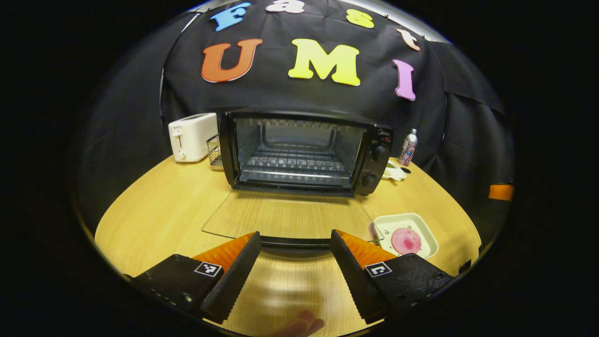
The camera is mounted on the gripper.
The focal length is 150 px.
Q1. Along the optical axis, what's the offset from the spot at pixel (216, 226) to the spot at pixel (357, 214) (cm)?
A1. about 5.2 centimetres

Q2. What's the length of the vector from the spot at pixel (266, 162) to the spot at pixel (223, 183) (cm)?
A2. about 11.8 centimetres

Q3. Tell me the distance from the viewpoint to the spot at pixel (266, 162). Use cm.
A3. about 34.5 centimetres

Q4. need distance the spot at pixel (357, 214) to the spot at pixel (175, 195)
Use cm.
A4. about 40.9 centimetres

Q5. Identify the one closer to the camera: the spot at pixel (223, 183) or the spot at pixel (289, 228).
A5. the spot at pixel (289, 228)

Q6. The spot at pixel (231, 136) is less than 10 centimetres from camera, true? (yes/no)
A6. no

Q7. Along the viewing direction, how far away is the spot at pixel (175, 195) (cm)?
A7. about 26.2 centimetres

